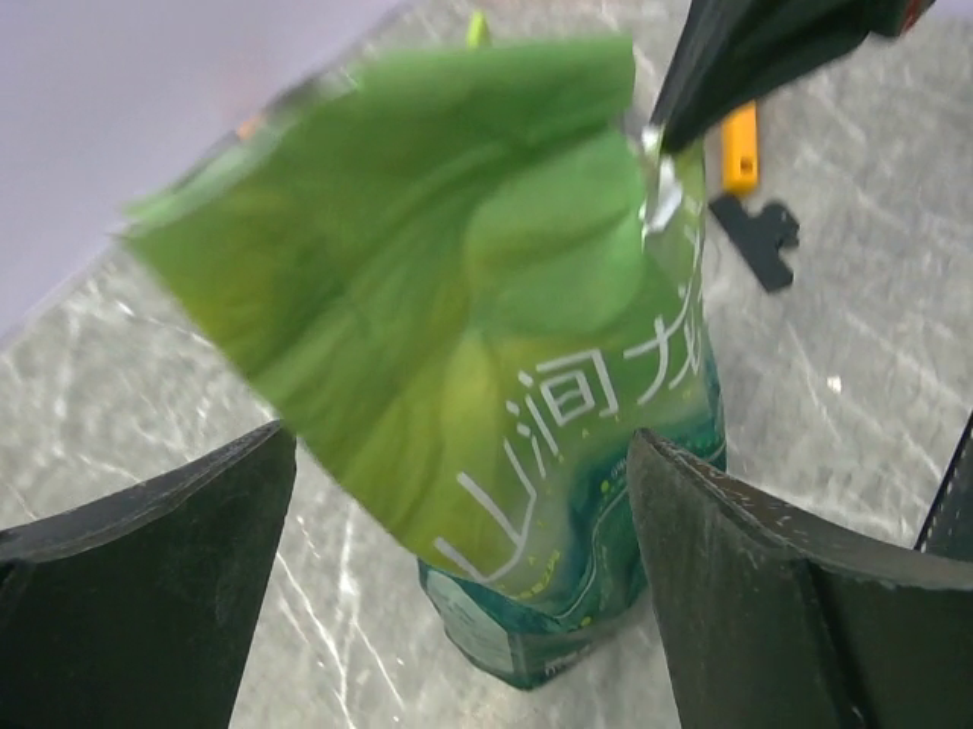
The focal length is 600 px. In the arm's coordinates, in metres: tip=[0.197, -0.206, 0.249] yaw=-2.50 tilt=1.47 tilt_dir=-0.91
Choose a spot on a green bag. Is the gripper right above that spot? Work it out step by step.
Green bag: at (431, 261)
Where the gripper would land: (480, 478)
Offset right in the image ≈ -0.001 m
Offset up in the image ≈ 0.032 m
Image right, in the arm's axes = (cos(yaw), sin(yaw)) = (cos(-2.50), sin(-2.50)) = (-0.801, -0.598)
Image up, in the arm's axes = (-sin(yaw), cos(yaw)) = (0.598, -0.801)
Move = offset right × image right + offset up × image up = -0.001 × (-0.801, -0.598) + 0.032 × (0.598, -0.801) = (0.020, -0.025) m
Goal = tip + move = (0.197, -0.206) + (0.020, -0.025) = (0.217, -0.231) m
Length of the move = √(0.020² + (-0.025)²) = 0.032 m
Lined up (within 0.02 m)? 0.032 ≥ 0.02, so no
